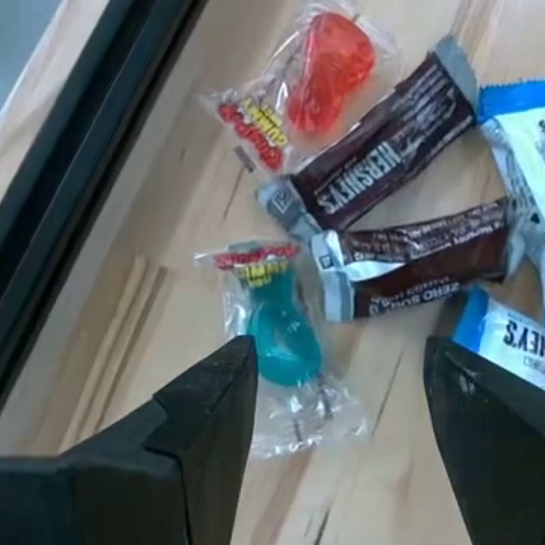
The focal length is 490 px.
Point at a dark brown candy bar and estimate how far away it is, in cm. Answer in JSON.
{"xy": [317, 199], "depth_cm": 15.6}
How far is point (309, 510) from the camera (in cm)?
15.7
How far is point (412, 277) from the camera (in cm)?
14.8
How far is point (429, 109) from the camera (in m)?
0.164
